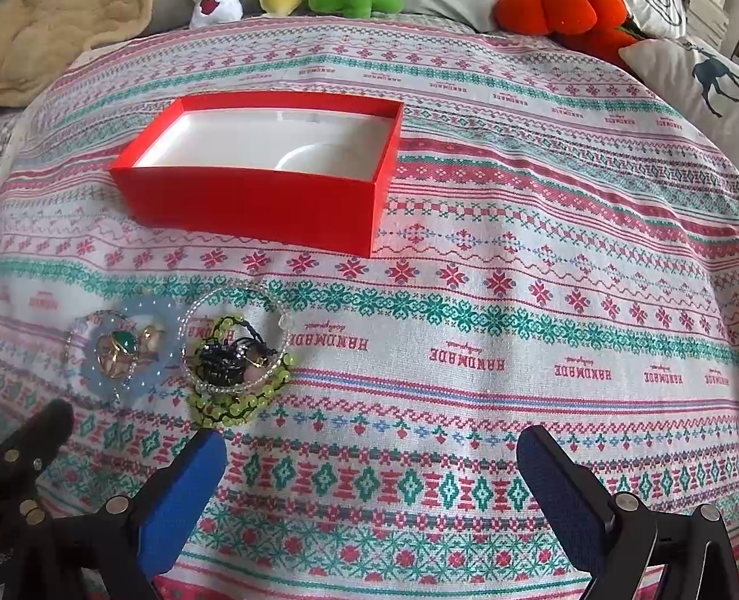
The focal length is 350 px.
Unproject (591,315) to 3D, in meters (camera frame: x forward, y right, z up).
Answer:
(0.184, 0.137, -0.007)

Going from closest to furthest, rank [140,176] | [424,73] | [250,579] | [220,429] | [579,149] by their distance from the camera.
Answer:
1. [250,579]
2. [220,429]
3. [140,176]
4. [579,149]
5. [424,73]

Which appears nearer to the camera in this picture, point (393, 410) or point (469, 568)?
point (469, 568)

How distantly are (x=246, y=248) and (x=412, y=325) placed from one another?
110mm

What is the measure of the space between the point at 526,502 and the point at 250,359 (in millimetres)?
149

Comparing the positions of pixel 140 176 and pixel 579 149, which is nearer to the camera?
pixel 140 176

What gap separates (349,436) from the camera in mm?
144

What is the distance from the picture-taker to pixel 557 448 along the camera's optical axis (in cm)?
8.1

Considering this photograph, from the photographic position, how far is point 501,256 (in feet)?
0.655

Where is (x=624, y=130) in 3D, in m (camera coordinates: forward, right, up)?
(0.289, 0.295, 0.206)

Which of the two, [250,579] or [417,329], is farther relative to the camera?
[417,329]

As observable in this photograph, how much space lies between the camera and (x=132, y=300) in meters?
0.179

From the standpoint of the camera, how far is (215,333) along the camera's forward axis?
0.552 feet

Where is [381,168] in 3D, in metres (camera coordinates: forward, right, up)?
(0.165, 0.006, 0.066)

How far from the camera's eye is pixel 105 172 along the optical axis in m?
0.230

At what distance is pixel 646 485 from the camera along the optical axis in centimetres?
12.7

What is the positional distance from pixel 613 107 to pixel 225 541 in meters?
0.526

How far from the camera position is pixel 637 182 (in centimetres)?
26.7

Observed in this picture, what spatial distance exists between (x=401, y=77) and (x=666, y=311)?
1.115ft

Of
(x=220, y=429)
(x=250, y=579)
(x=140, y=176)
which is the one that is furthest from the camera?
(x=140, y=176)

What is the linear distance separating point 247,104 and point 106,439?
236mm

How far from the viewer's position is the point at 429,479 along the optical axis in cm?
13.1

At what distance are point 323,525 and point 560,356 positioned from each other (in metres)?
0.148
